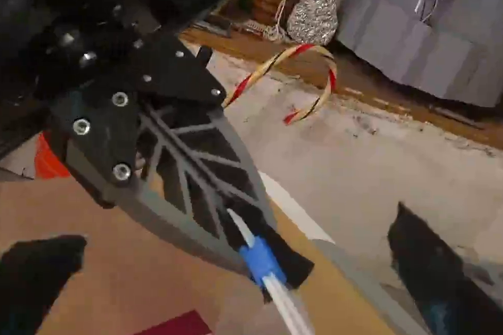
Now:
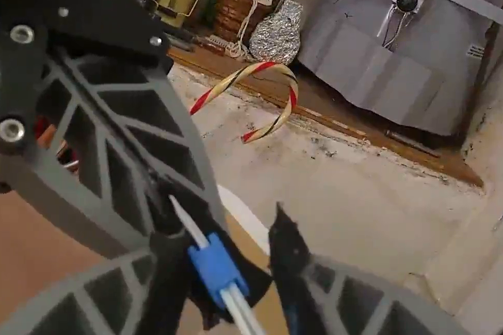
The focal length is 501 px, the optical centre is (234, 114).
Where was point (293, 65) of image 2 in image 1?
[332, 44]
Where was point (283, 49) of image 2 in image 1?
[321, 29]
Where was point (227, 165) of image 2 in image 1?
[270, 149]
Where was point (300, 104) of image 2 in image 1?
[340, 84]
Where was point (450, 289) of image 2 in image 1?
[500, 259]
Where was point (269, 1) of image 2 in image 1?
out of view
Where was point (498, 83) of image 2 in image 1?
out of view
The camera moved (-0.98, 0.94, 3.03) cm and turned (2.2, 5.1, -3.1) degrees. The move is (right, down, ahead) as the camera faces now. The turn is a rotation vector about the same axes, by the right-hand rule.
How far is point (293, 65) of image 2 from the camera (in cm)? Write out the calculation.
Same point in image 1: (332, 44)
Lens distortion: small
Corrected for the turn = (332, 44) rotated by (-2.2, -5.1, 3.1) degrees = (289, 68)
Disparity in x = 289 - 293 = -4 px, too small to triangulate
Depth by eye ≈ 165.8 cm
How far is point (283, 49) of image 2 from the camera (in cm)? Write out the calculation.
Same point in image 1: (321, 29)
Lens distortion: small
Corrected for the turn = (321, 29) rotated by (-2.2, -5.1, 3.1) degrees = (279, 53)
Disparity in x = 279 - 283 = -4 px, too small to triangulate
Depth by eye ≈ 159.7 cm
